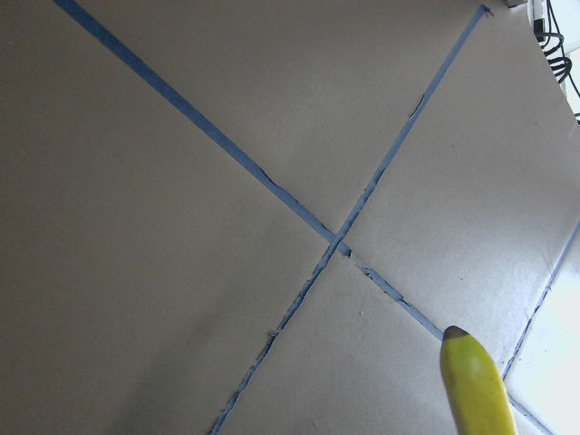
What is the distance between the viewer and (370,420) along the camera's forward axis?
48.9cm

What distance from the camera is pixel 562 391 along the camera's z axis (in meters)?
0.732

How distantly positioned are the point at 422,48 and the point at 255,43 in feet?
0.669

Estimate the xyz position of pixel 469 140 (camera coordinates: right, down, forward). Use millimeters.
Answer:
(220, -98, 518)

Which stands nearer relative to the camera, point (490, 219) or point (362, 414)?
point (362, 414)

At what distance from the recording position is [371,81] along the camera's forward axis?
427 mm

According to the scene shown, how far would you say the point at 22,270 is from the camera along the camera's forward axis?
0.952 ft

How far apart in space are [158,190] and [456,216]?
1.196ft

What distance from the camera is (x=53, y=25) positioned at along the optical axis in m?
0.282

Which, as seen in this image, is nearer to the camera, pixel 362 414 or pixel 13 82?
pixel 13 82

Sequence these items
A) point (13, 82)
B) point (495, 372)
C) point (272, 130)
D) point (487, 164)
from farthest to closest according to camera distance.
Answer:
point (487, 164)
point (272, 130)
point (13, 82)
point (495, 372)

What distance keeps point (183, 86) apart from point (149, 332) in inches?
7.81

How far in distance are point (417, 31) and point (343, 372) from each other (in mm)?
377

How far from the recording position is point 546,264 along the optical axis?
64.8cm

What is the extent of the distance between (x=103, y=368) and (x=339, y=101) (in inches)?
12.29

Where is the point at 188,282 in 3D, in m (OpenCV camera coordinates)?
(-0.085, 0.052, 0.354)

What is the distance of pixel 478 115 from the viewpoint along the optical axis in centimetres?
52.0

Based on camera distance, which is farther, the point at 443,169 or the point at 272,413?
the point at 443,169

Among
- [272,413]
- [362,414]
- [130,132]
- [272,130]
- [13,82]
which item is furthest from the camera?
[362,414]

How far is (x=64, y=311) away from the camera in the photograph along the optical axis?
0.307 m

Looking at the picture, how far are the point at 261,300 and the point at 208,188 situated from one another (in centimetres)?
11.7

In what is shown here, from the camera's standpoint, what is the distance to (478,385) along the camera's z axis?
0.229 metres

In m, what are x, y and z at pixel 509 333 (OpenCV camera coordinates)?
(0.323, 0.168, 0.619)
